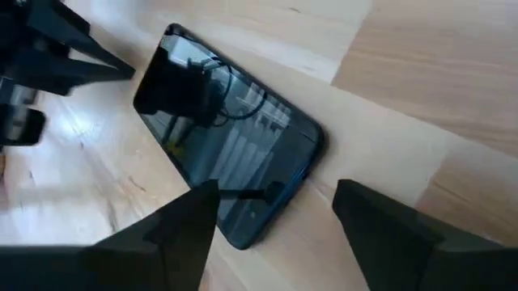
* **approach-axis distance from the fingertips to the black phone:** 3 centimeters
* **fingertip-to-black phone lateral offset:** left by 2 centimeters
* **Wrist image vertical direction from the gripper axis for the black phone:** up
